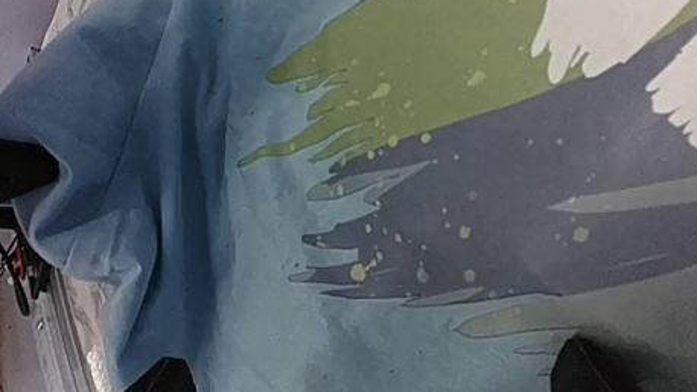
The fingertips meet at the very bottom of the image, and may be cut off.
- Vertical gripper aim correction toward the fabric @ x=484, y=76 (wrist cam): Up.
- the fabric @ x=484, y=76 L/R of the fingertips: Right.
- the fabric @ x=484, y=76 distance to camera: 12.0 cm.
